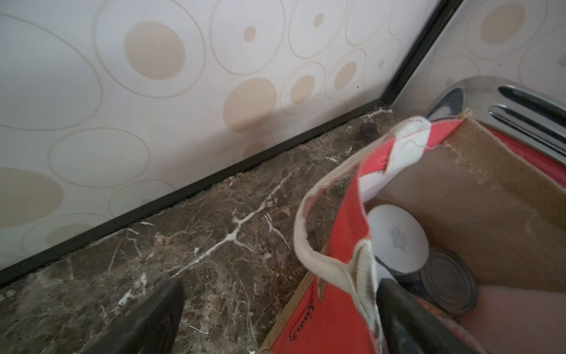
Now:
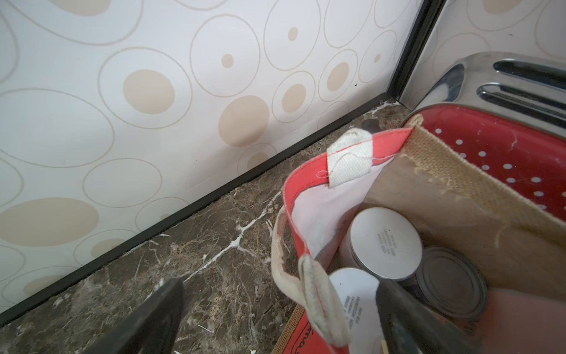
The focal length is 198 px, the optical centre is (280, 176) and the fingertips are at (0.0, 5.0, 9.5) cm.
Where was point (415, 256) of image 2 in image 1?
[422, 253]
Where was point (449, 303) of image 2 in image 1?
[446, 298]
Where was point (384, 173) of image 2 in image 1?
[413, 166]
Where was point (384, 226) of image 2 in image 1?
[396, 223]
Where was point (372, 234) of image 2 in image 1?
[385, 230]
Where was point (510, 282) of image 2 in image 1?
[502, 278]
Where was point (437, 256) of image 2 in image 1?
[437, 256]
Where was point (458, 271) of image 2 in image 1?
[454, 270]
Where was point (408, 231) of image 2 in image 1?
[416, 229]
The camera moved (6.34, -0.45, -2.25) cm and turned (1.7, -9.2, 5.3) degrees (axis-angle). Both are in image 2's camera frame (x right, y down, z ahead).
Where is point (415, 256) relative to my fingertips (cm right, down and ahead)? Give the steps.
Match in image 1: (422, 253)
Lens distortion: small
Without the rotation = (422, 253) rotated by (-1.7, 9.2, -5.3) degrees = (488, 255)
Shift in x = 488 - 415 = 73 px
Pixels from centre = 488 - 280 = 208 px
Depth = (focal length × move right - pixels from centre × move ahead) / shift = (198 × 6.34 - 208 × (-2.25)) / 73 = (1255.32 - (-468)) / 73 = 1723.32 / 73 = 23.6 cm
Right of the camera ≈ 16.0 cm
Down from the camera ≈ 9.0 cm
From the fingertips = (right, down, depth) - fingertips = (16.0, 9.0, 23.6) - (0.0, 5.0, 9.5) = (16.0, 4.0, 14.1) cm
Between the fingers? no
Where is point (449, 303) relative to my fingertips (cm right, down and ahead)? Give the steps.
Match in image 1: (446, 298)
Lens distortion: small
Without the rotation = (446, 298) rotated by (-1.7, 9.2, -5.3) degrees = (528, 308)
Shift in x = 528 - 449 = 79 px
Pixels from centre = 528 - 280 = 248 px
Depth = (focal length × move right - pixels from centre × move ahead) / shift = (198 × 6.34 - 248 × (-2.25)) / 79 = (1255.32 - (-558)) / 79 = 1813.32 / 79 = 23.0 cm
Right of the camera ≈ 19.7 cm
Down from the camera ≈ 13.8 cm
From the fingertips = (right, down, depth) - fingertips = (19.7, 13.8, 23.0) - (0.0, 5.0, 9.5) = (19.7, 8.8, 13.5) cm
Between the fingers? no
